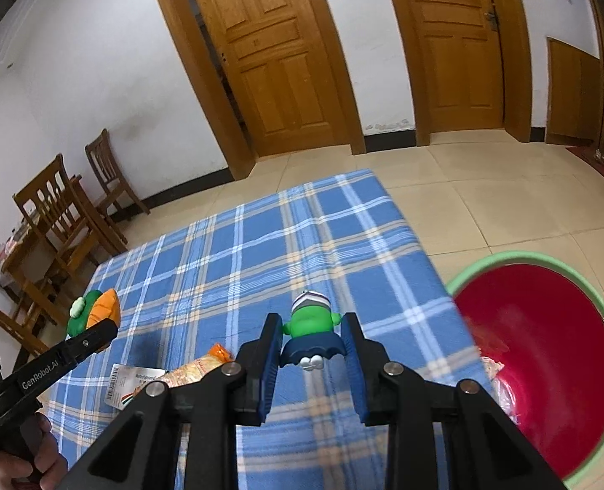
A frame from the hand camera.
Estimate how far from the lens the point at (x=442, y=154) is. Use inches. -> 54.4 inches
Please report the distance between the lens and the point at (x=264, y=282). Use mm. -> 252 millimetres
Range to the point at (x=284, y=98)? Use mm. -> 1669 millimetres
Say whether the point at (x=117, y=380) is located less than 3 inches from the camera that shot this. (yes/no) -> no
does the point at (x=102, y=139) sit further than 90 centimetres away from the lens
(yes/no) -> yes
